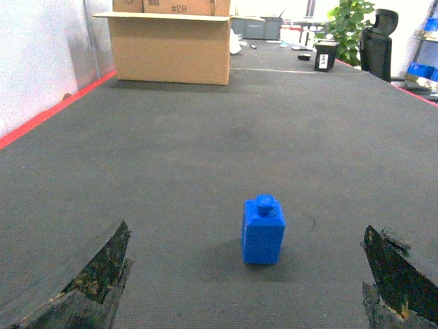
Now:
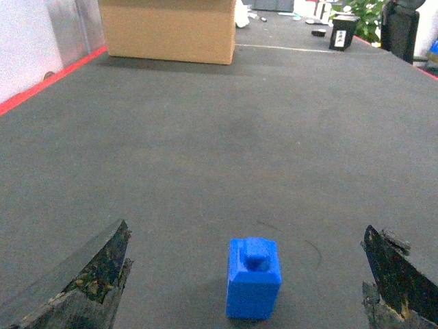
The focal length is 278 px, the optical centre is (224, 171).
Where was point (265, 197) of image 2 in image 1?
[267, 183]
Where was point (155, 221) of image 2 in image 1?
[178, 202]
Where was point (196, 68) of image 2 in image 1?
[197, 89]
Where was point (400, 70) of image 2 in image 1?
[379, 88]
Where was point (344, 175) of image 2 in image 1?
[332, 167]
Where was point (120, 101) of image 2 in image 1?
[133, 116]
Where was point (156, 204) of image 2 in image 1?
[177, 190]
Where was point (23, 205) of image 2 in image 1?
[66, 193]
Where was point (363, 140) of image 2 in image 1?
[346, 141]
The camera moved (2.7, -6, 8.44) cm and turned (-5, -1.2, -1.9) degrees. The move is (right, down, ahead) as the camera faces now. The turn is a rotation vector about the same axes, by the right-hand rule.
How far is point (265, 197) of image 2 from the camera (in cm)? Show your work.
Same point in image 1: (267, 183)
Lens distortion: small
Without the rotation = (267, 183) rotated by (5, 1.2, 1.9) degrees = (273, 160)
Parallax in y = 160 − 197 = -37 px
Pixels from centre = 160 − 171 = -11 px
Depth = (focal length × move down − pixels from centre × move ahead) ÷ parallax = (278 × (-6) − (-11) × 8.44) ÷ (-37) = (-1668 − (-92.84)) ÷ (-37) = -1575.16 ÷ (-37) = 42.6 cm
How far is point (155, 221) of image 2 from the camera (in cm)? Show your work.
Same point in image 1: (178, 202)
Lens distortion: small
Without the rotation = (178, 202) rotated by (5, 1.2, 1.9) degrees = (184, 176)
Parallax in y = 176 − 221 = -45 px
Pixels from centre = 176 − 171 = 5 px
Depth = (focal length × move down − pixels from centre × move ahead) ÷ parallax = (278 × (-6) − 5 × 8.44) ÷ (-45) = (-1668 − 42.2) ÷ (-45) = -1710.2 ÷ (-45) = 38.0 cm
